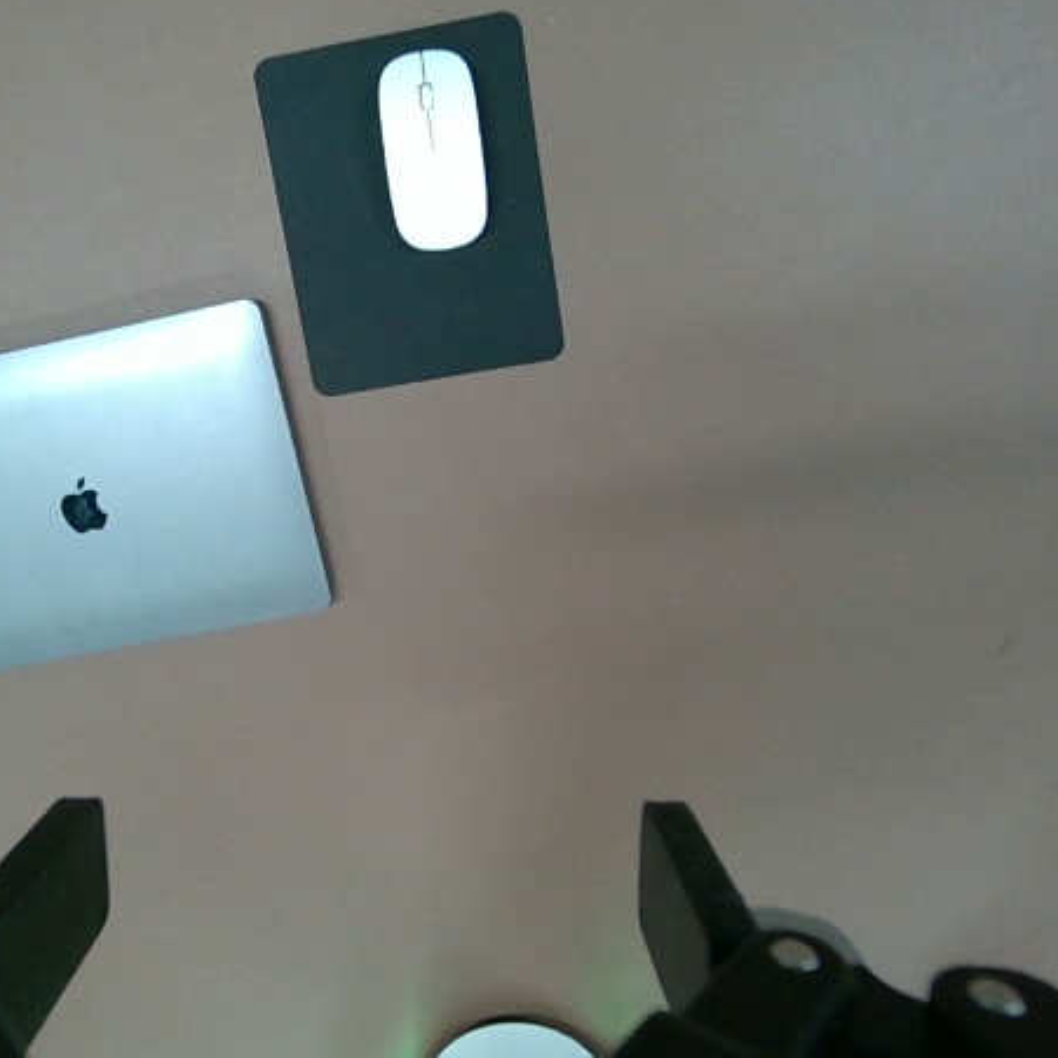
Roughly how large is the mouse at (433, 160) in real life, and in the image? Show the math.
Physical size ≈ 11.4 cm
Endpoints: (421, 50), (444, 250)
Apparent size = √((444 - 421)² + (250 - 50)²) = 201 px
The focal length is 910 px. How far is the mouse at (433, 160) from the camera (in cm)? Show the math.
Depth = focal length × physical size / apparent size = 910 × 11.4 / 201 = 51.6 cm
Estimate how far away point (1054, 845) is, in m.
0.656
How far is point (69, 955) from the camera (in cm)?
13.7
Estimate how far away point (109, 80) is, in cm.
55.4
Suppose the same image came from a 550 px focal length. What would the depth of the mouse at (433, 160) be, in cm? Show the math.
Depth = focal length × physical size / apparent size = 550 × 11.4 / 201 = 31.2 cm
